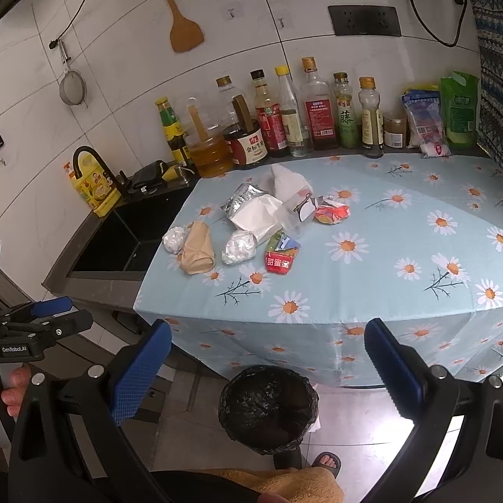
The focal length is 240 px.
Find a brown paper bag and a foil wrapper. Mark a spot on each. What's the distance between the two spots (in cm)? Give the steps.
Brown paper bag: at (198, 254), depth: about 36.7 cm
Foil wrapper: at (241, 247), depth: about 36.0 cm
Offset across the image: about 7.0 cm
Depth offset = 36.7 - 36.0 = 0.7 cm
Straight-line distance = sqrt(offset across the image^2 + depth offset^2) = sqrt(7.0^2 + 0.7^2) = 7.0 cm
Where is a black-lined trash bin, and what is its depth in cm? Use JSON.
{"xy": [269, 406], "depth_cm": 62.5}
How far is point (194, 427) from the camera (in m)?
0.935
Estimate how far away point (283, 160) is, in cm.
59.0
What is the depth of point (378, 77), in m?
0.421
